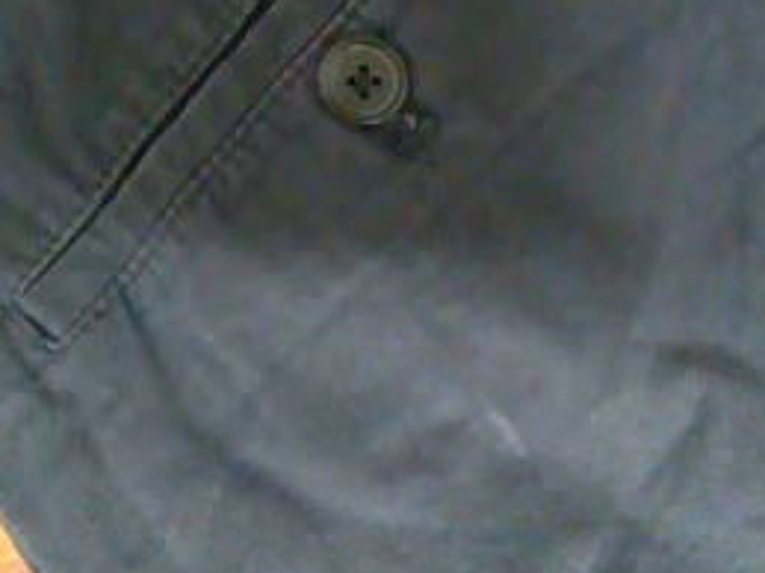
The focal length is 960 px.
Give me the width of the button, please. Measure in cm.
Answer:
1.5 centimetres
